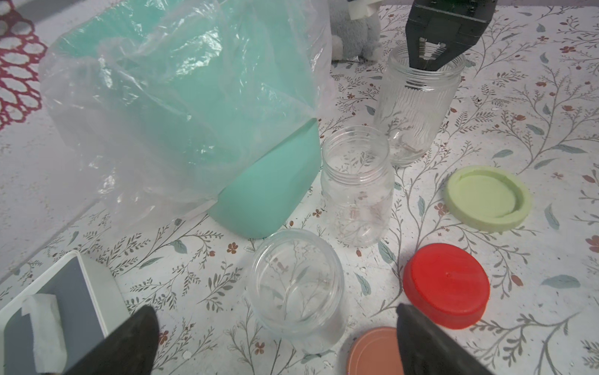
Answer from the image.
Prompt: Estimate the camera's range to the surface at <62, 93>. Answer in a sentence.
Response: The distance from the camera to the surface at <62, 93> is 14 cm.

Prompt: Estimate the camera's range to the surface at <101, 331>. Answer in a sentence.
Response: The distance from the camera to the surface at <101, 331> is 26 cm.

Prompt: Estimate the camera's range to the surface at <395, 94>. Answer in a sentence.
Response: The distance from the camera to the surface at <395, 94> is 32 cm.

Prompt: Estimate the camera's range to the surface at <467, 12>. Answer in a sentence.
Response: The distance from the camera to the surface at <467, 12> is 23 cm.

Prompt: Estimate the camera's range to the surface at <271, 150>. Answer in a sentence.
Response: The distance from the camera to the surface at <271, 150> is 26 cm.

